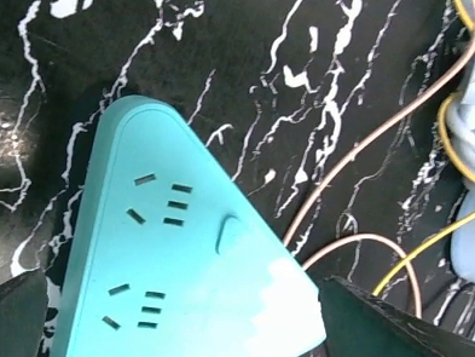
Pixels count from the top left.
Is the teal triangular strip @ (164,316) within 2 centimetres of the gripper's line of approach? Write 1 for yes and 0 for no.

0

